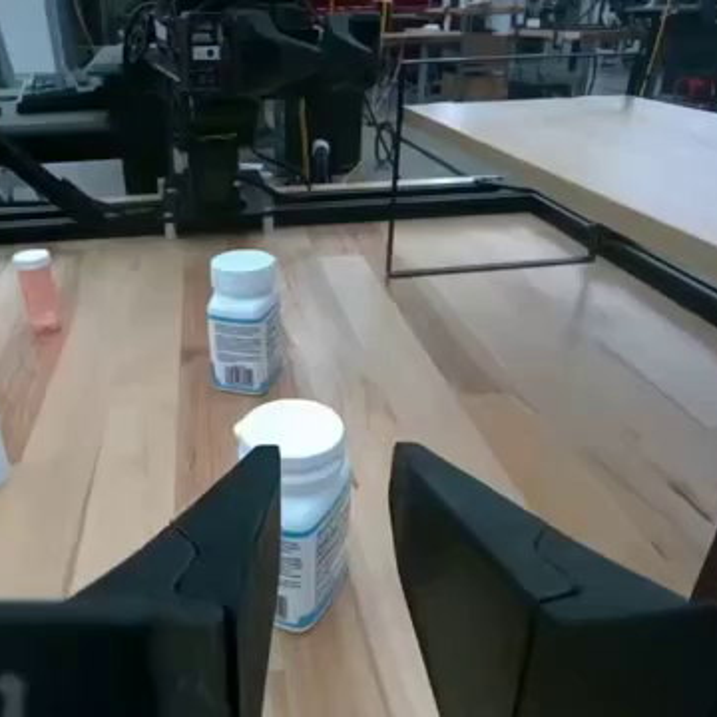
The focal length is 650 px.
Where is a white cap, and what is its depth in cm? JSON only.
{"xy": [243, 267], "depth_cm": 38.8}
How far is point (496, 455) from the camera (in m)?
0.353
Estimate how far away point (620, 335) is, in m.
0.473
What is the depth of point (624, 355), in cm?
44.6
